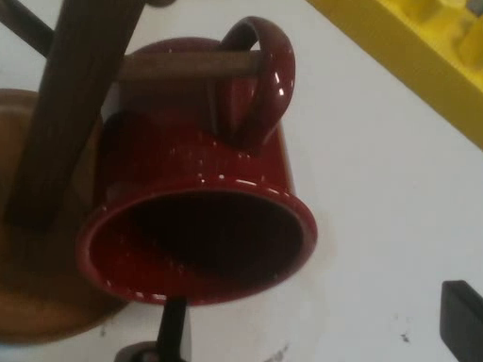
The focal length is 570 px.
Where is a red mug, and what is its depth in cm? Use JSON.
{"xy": [200, 221], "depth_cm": 28.8}
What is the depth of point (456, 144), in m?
0.500
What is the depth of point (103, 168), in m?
0.228
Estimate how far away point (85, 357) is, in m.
0.293
